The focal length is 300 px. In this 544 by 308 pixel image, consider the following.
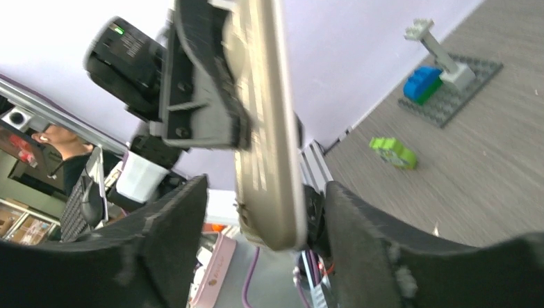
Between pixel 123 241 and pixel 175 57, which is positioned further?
pixel 175 57

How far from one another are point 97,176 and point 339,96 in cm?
58.4

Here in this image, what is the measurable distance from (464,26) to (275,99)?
2.011 ft

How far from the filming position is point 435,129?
49.7 centimetres

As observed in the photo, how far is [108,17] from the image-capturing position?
22.73 inches

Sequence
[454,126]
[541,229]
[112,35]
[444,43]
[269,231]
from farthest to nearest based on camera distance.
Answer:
[444,43] → [454,126] → [541,229] → [112,35] → [269,231]

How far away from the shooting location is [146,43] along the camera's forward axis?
0.263 metres

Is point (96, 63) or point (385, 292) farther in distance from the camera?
point (96, 63)

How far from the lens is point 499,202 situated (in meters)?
0.362

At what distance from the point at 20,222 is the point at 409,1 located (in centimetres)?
413.3

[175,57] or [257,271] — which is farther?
[257,271]

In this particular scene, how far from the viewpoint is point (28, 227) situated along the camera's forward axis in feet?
10.665

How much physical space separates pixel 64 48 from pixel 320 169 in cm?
59.3

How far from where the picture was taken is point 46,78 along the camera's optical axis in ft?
2.051

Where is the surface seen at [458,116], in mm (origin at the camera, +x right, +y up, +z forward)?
(296, 59, 472)

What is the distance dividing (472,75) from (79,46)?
723 mm

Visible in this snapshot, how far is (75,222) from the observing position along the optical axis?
0.731 m

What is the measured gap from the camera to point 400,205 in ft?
1.548

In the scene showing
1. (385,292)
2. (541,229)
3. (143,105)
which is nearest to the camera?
(385,292)

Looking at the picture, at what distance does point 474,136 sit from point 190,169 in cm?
61.8

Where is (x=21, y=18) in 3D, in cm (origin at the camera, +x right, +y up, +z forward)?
(-47.7, 25.7, 56.3)

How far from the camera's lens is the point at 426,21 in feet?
1.391

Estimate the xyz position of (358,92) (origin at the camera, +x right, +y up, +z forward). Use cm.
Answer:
(20.6, 14.7, 71.2)
